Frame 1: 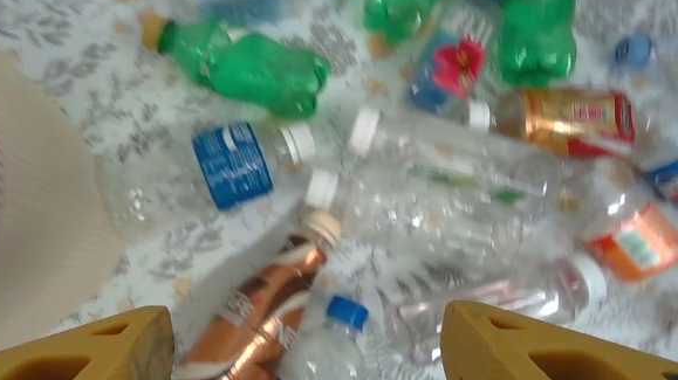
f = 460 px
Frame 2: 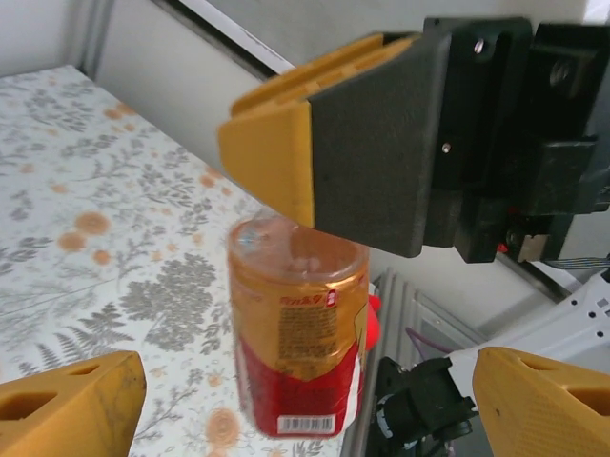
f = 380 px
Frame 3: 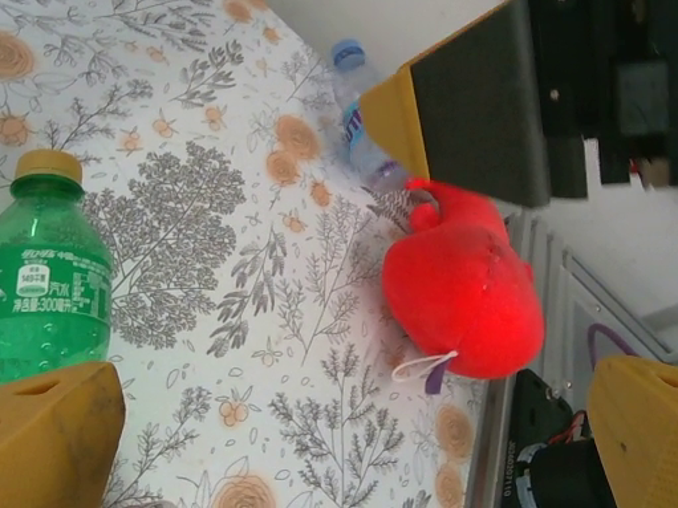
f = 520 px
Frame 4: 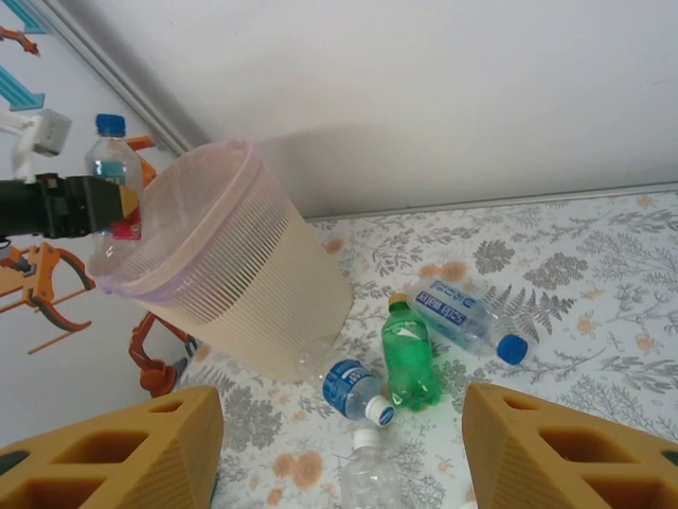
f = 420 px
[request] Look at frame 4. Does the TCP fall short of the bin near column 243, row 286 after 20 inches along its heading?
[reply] no
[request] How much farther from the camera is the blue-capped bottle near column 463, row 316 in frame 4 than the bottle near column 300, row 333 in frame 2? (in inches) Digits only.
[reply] 14.1
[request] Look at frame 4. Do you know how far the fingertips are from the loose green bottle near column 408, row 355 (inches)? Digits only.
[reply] 17.0
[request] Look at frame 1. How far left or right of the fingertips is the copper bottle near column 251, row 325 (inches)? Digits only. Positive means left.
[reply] +1.4
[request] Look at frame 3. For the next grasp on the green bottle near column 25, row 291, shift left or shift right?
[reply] left
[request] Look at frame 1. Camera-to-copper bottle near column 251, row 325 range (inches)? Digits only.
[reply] 12.3
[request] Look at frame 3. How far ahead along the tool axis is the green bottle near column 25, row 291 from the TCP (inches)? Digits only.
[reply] 3.9
